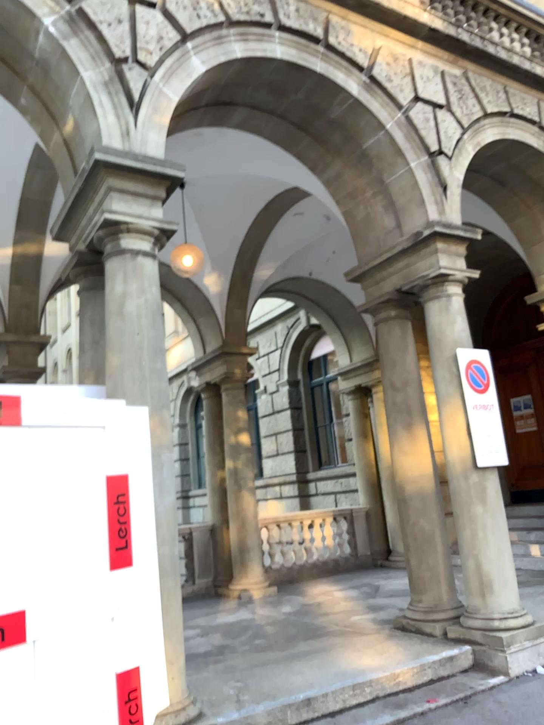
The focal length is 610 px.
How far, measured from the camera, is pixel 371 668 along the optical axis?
442 centimetres

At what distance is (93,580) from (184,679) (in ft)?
5.16

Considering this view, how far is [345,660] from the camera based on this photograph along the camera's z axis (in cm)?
460

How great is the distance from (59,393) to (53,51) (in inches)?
100

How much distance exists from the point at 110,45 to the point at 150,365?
87.7 inches

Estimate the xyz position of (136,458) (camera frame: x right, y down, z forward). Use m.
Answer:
(-0.76, 0.59, 3.45)

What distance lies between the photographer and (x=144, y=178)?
398 centimetres

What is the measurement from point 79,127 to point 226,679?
415cm

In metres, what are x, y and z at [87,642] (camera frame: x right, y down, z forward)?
(-0.90, 1.42, 3.00)

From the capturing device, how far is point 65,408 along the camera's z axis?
10.4ft

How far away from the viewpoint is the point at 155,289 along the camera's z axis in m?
3.95

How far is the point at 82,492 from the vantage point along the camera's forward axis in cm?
318

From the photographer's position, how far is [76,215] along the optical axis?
4.52 m

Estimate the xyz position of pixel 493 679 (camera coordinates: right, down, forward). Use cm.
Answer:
(164, 240, 450)

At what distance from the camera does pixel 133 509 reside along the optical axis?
11.0 ft

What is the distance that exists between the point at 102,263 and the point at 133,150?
2.62 ft

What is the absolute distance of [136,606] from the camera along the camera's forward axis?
10.8ft
